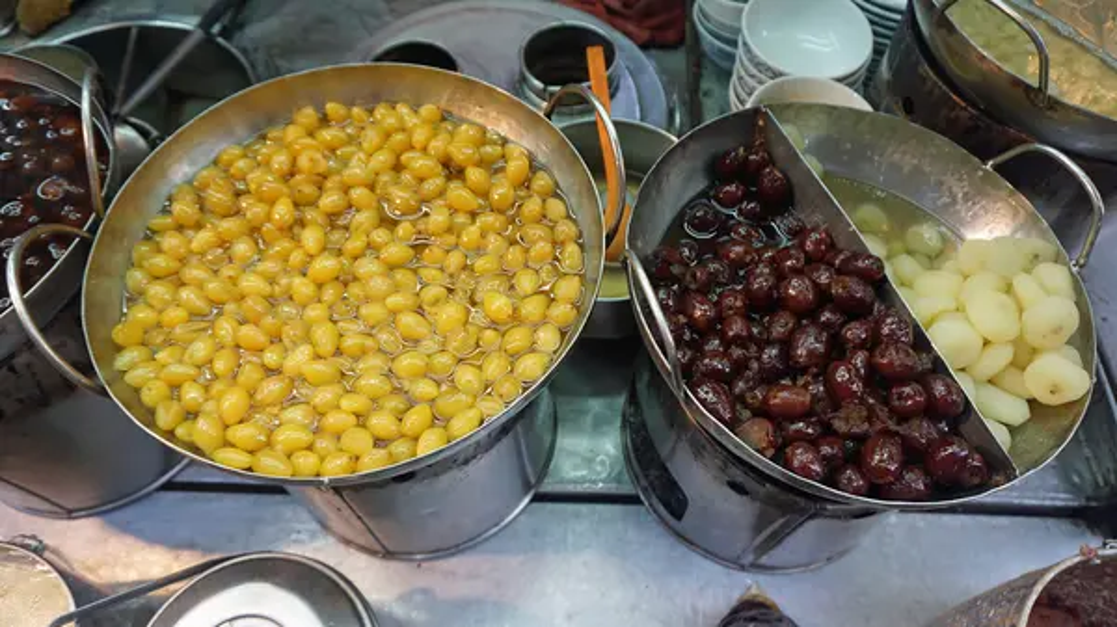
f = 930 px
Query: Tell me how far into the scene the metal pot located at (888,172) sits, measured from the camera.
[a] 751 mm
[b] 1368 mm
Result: a
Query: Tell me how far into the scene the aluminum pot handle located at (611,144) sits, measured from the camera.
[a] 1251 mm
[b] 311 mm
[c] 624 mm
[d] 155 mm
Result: c
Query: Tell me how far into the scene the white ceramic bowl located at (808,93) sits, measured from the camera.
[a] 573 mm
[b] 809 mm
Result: b
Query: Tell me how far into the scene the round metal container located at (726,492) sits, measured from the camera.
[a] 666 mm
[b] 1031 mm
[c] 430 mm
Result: a
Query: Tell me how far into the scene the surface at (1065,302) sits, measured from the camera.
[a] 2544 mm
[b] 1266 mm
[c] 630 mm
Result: c
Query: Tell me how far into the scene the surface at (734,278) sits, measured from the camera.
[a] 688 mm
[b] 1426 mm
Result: a
